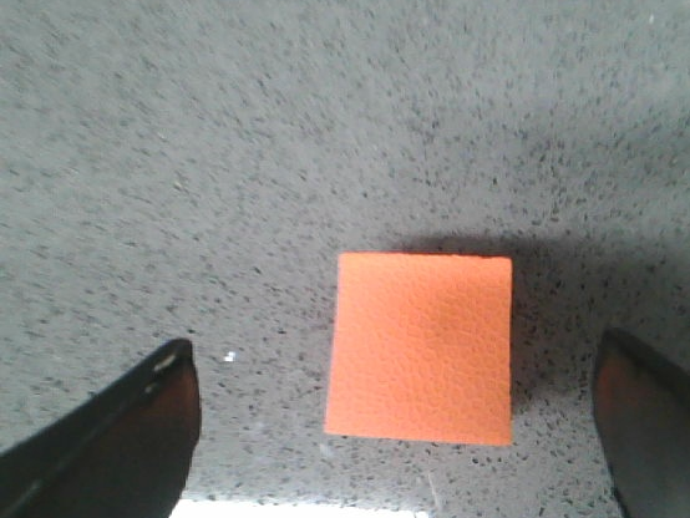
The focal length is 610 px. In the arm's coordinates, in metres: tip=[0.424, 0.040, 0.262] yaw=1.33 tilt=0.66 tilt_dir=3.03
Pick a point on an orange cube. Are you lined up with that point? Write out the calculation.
Orange cube: at (421, 326)
Spot straight below the gripper: (436, 388)
Offset right in the image ≈ -0.004 m
Offset up in the image ≈ 0.019 m
Image right, in the arm's axes = (cos(yaw), sin(yaw)) = (cos(1.33), sin(1.33)) = (0.238, 0.971)
Image up, in the arm's axes = (-sin(yaw), cos(yaw)) = (-0.971, 0.238)
Move = offset right · image right + offset up · image up = -0.004 · (0.238, 0.971) + 0.019 · (-0.971, 0.238) = (-0.019, 0.001) m
Goal = tip + move = (0.424, 0.040) + (-0.019, 0.001) = (0.405, 0.041) m
Distance to move = √((-0.019)² + 0.001²) = 0.019 m
Lined up (within 0.02 m)? 0.019 < 0.02, so yes
